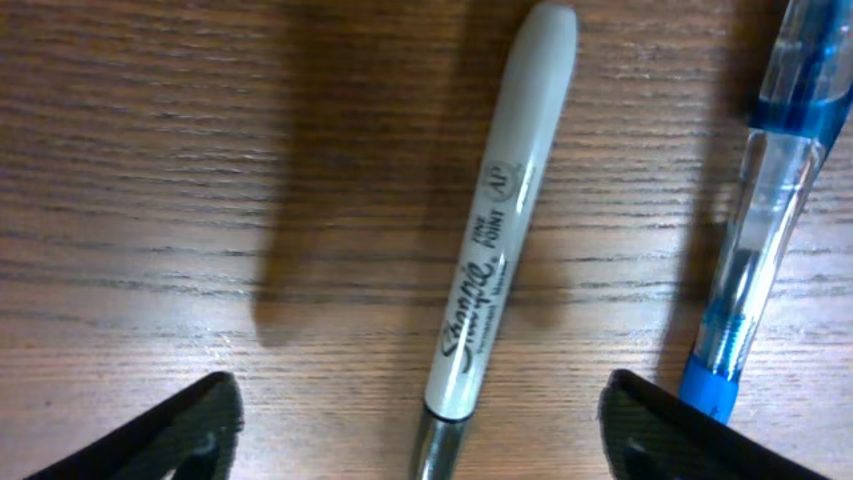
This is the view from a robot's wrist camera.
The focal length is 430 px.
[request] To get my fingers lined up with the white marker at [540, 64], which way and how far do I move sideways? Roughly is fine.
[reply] Right 0.02 m.
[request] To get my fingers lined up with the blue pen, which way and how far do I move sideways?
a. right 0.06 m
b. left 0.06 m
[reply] a
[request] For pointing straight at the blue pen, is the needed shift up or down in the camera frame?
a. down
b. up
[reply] b
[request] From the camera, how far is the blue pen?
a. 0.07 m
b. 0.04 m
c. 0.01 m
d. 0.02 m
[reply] a
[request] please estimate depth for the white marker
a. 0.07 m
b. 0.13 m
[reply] a
